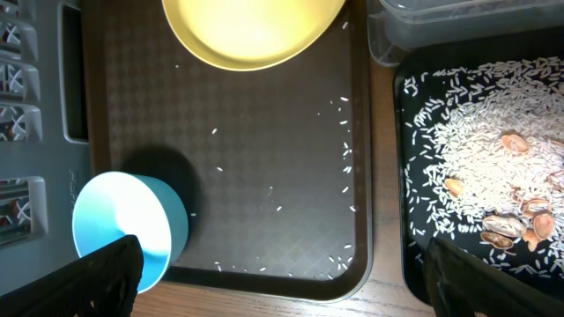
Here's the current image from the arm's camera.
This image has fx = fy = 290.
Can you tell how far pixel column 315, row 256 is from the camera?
approx. 0.26 meters
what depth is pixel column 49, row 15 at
approx. 0.29 meters
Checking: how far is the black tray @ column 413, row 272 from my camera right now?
approx. 0.24 meters
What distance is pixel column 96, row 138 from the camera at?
approx. 0.33 meters
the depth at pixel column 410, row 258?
approx. 0.24 meters
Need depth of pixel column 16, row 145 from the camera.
approx. 0.27 meters
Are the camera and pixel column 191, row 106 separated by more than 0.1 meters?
yes
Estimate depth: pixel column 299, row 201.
approx. 0.27 meters
